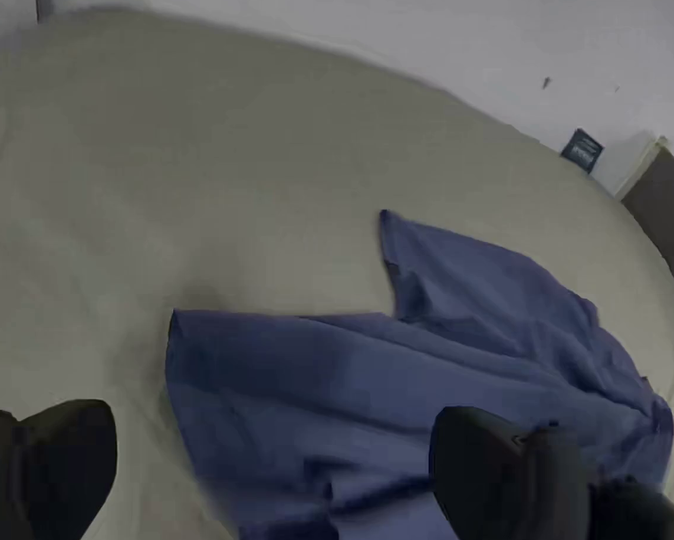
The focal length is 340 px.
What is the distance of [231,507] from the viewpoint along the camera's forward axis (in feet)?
0.516

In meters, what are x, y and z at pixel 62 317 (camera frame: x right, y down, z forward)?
(-0.185, 0.035, 0.174)

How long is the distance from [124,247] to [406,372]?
0.774 ft

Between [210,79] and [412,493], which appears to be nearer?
[412,493]

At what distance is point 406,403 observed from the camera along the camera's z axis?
0.228m

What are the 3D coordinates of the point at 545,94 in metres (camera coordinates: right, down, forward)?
(0.696, -0.538, 0.859)

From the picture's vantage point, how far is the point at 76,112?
28.9 centimetres

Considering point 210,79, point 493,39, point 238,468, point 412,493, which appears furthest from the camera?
point 493,39

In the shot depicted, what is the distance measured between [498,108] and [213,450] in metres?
1.124

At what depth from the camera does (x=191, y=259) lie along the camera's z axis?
0.787 ft

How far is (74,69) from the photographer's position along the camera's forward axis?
34.5cm

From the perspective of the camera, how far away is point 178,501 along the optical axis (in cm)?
14.7

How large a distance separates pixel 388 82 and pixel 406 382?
700 millimetres

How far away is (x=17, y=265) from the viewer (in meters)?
0.175

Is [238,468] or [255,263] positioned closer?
[238,468]

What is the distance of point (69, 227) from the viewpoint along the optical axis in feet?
0.693

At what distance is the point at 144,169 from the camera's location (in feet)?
0.901

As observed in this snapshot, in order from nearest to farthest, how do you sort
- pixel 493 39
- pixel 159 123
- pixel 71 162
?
pixel 71 162 → pixel 159 123 → pixel 493 39

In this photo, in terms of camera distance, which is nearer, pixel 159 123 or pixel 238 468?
pixel 238 468

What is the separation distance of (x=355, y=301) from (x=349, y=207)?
0.373 feet

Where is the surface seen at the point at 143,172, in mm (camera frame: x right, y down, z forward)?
(-181, -94, 272)

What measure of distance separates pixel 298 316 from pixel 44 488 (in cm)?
20.6

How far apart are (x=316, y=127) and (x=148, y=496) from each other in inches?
17.46
